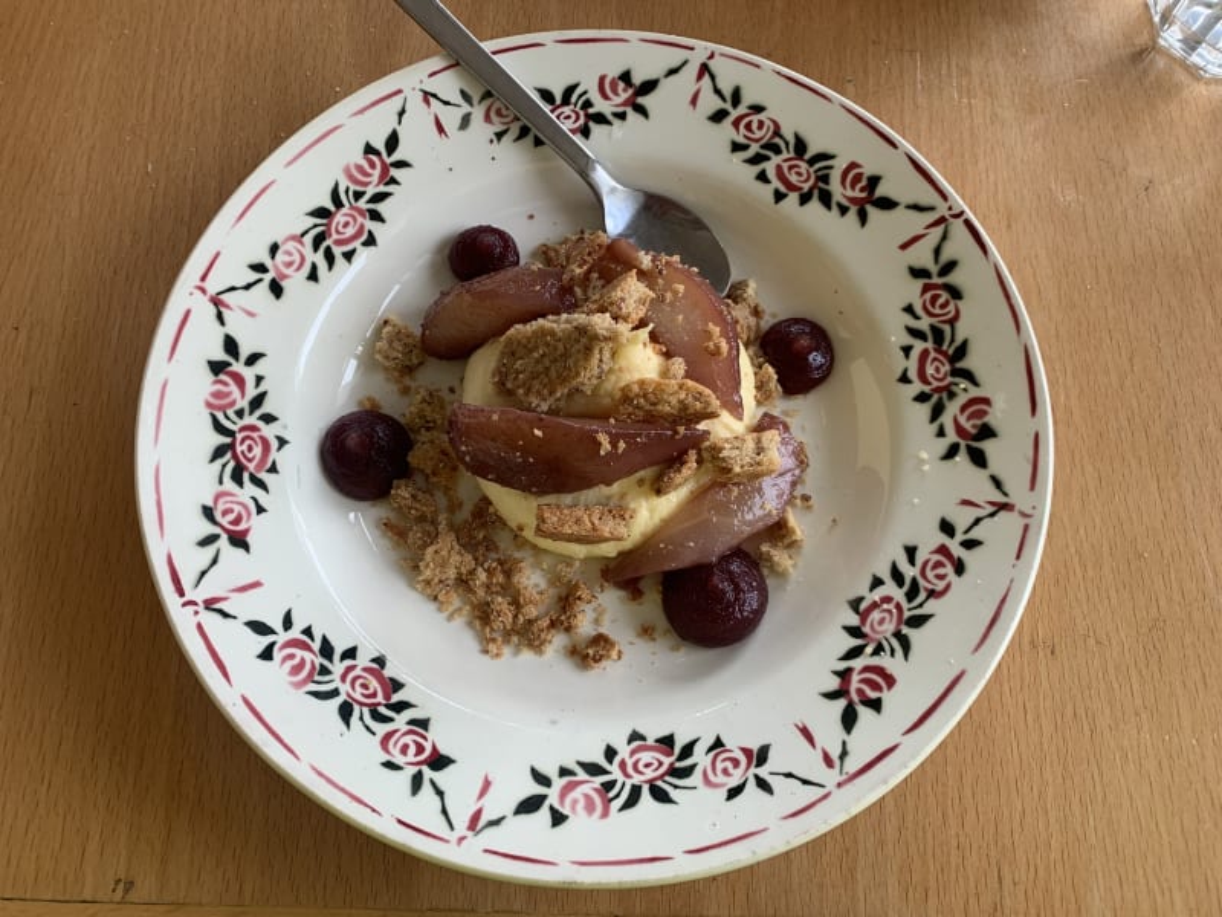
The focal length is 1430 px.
What depth would a depth sensor at the camera report for the dessert at (596,443), in inches? Digits only.
14.2
width of the brown crumb at (556,358), in inches? Digits only.
0.8
Can you tell how far the poached pear slice at (558,450) is from the camera, in inches? Digits only.
14.3
Grasp planning: width of the dark cherry at (715,599), in inches? Digits only.
1.1
how wide would u say the dessert at (596,443) is
[inches] Digits only.
4.6
In the real world, how wide is the poached pear slice at (558,450), in inches? Digits only.
0.7
Let me know the length of the poached pear slice at (558,450). [inches] Digits only.
2.5
